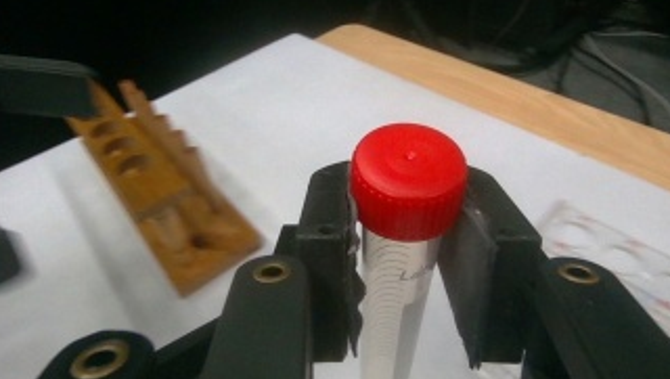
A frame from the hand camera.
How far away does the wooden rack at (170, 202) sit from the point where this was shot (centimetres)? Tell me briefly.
Close to 27.0 cm.
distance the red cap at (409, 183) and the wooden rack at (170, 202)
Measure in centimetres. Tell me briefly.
Somewhere around 22.2 cm.
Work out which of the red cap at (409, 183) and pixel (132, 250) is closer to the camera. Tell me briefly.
That would be the red cap at (409, 183).
